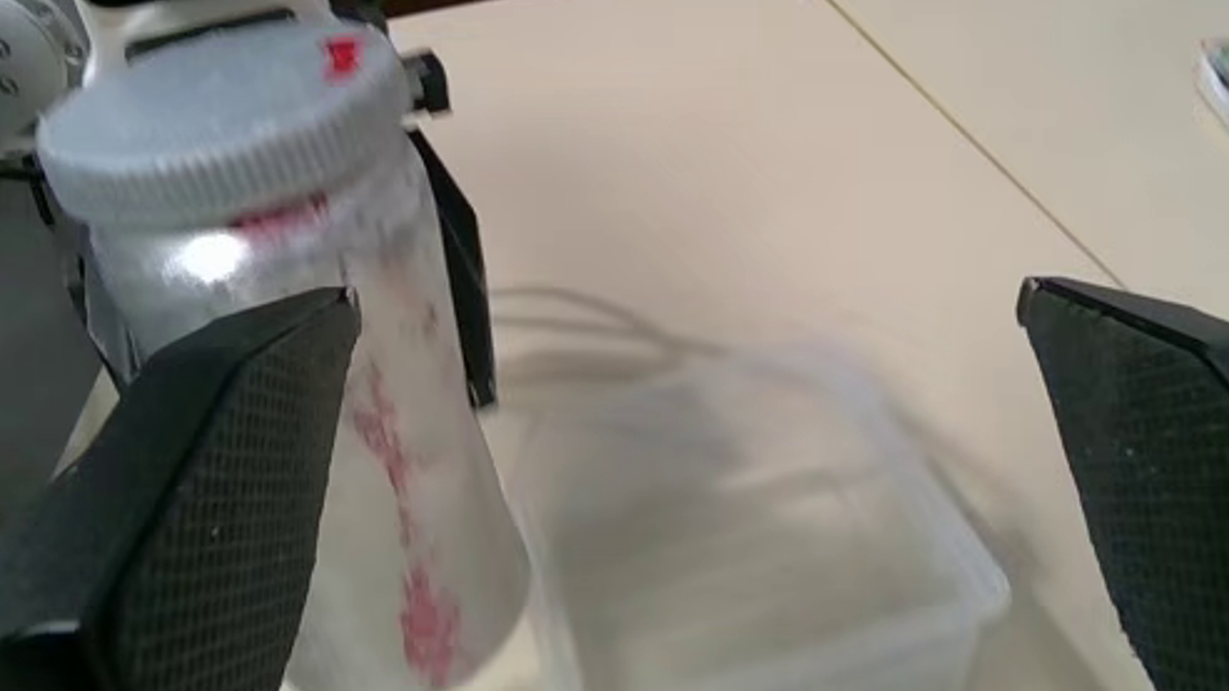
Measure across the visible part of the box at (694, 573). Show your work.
Physical size ≈ 12.3 cm
Edge pixels: (539, 624), (946, 491)
Apparent size = √((946 − 539)² + (624 − 491)²) = 428 px
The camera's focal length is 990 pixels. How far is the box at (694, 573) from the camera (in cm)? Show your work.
Distance = focal length × physical size / apparent size = 990 × 12.3 / 428 = 28.5 cm
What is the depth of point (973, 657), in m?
0.246
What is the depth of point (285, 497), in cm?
8.0
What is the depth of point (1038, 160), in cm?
43.9
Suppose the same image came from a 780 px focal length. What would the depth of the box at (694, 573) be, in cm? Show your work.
Distance = focal length × physical size / apparent size = 780 × 12.3 / 428 = 22.4 cm
